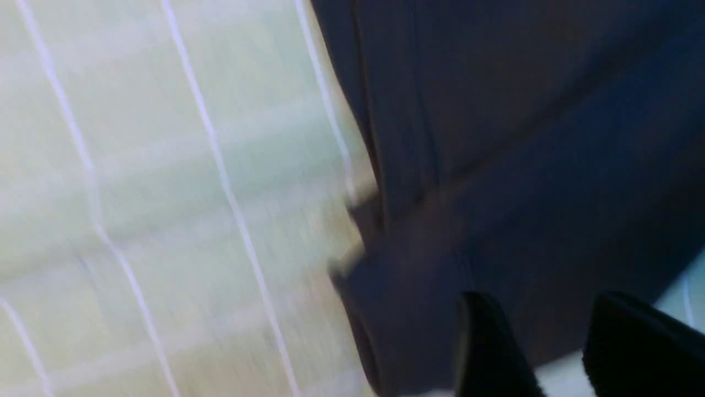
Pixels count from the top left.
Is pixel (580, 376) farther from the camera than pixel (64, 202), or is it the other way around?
pixel (580, 376)
